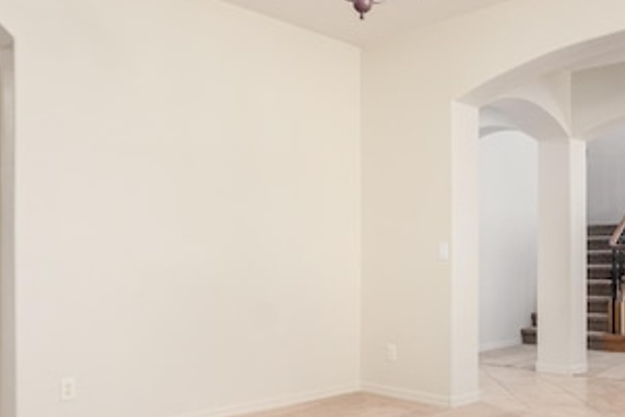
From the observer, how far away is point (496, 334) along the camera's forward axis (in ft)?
27.4

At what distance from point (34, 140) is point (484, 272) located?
572cm

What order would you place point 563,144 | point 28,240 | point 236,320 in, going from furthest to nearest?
1. point 563,144
2. point 236,320
3. point 28,240

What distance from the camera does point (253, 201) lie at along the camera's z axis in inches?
196

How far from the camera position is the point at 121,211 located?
14.0 ft

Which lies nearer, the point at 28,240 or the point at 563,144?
the point at 28,240

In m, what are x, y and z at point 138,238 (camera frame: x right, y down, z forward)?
(-1.09, 0.20, 4.33)

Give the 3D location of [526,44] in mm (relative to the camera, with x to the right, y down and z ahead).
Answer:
(1500, -1130, 4639)

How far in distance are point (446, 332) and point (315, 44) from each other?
2.55 meters

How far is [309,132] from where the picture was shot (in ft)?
17.9

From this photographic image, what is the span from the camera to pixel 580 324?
6.54 metres

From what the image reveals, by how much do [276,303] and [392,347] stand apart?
108cm

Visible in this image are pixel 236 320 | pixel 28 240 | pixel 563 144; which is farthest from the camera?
pixel 563 144

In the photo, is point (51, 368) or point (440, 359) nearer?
point (51, 368)

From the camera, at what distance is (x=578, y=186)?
6.73m

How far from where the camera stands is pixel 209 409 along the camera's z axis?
4.60m

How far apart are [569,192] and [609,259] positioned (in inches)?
117

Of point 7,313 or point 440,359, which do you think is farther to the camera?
point 440,359

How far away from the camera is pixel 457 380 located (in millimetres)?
4990

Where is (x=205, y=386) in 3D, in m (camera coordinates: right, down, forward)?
(-0.73, 1.24, 4.60)

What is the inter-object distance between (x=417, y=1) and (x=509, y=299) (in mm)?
5034

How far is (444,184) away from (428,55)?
3.42 ft

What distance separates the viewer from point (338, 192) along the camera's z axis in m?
5.62
